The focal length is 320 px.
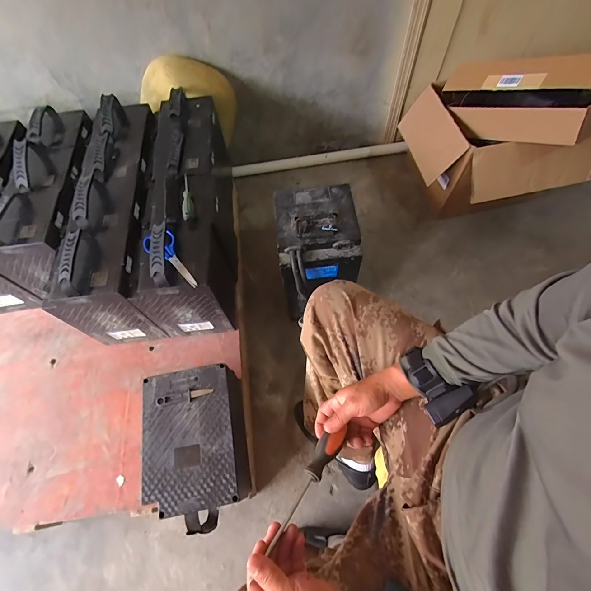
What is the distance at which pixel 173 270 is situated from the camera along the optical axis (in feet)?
2.16

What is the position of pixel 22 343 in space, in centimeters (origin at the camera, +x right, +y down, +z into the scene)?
(-74.7, 13.3, 88.3)

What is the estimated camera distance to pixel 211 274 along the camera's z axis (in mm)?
873

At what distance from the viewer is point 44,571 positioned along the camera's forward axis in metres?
0.72

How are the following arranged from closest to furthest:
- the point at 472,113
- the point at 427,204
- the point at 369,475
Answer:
the point at 369,475 → the point at 472,113 → the point at 427,204

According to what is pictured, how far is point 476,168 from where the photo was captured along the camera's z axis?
0.91 metres

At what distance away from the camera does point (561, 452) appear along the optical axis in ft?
0.73

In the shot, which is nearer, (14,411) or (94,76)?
(14,411)

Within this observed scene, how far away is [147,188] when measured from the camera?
0.80 metres

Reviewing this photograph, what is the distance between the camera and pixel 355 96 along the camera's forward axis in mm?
1100

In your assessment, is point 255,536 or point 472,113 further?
point 472,113

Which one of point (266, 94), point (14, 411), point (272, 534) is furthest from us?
point (266, 94)

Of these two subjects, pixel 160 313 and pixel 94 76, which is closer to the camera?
pixel 160 313

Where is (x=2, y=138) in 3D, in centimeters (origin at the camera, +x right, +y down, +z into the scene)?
(-81.4, -43.3, 92.2)

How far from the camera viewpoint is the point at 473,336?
1.377 ft

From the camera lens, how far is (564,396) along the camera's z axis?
8.91 inches

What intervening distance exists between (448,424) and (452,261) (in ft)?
2.38

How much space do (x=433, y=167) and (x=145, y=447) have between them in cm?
105.7

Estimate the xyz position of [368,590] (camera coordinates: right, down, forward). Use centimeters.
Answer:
(9.1, 36.5, 37.9)

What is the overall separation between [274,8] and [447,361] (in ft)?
3.19

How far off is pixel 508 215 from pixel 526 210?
66 millimetres

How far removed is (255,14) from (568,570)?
1169 millimetres

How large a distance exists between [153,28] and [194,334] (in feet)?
2.64
